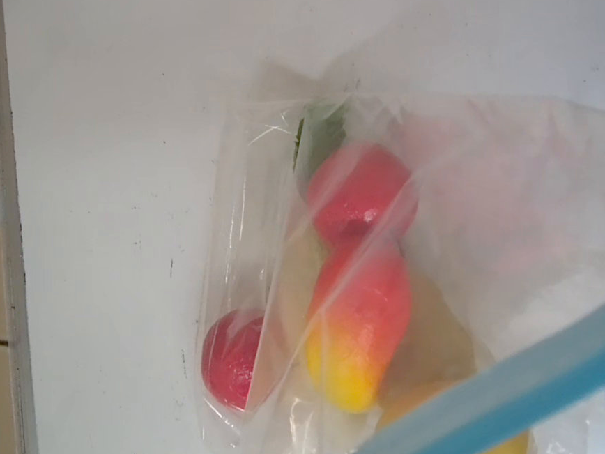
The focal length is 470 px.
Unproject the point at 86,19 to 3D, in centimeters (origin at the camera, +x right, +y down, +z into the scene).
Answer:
(-17.8, -16.0, 39.8)

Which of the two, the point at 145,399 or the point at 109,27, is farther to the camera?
the point at 109,27

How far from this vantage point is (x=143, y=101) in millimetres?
375

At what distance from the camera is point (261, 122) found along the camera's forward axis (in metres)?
0.340

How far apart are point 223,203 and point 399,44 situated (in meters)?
0.161

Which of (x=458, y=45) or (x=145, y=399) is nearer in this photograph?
(x=458, y=45)

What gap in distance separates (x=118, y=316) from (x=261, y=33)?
0.231 metres

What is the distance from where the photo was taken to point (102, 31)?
1.287 feet

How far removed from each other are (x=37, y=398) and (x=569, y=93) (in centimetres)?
45.5

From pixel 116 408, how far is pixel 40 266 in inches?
5.14

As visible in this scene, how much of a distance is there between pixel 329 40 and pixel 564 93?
15.5 centimetres

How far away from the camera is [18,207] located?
0.413 m

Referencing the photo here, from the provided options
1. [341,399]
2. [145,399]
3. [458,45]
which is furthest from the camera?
[145,399]

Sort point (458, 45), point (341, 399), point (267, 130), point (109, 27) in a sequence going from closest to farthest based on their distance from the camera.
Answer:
1. point (341, 399)
2. point (458, 45)
3. point (267, 130)
4. point (109, 27)

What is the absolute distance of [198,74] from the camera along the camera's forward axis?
36.0 cm

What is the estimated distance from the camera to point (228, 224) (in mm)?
345

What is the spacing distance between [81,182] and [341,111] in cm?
22.5

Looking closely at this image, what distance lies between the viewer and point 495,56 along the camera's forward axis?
0.290 m

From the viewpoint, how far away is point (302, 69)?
0.332 meters

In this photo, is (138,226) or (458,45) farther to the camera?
(138,226)

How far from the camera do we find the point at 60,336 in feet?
1.286

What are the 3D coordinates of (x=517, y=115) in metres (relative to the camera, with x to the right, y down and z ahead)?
(0.133, -0.064, 0.284)

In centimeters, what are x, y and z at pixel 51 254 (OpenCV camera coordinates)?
(-21.0, 2.2, 39.9)
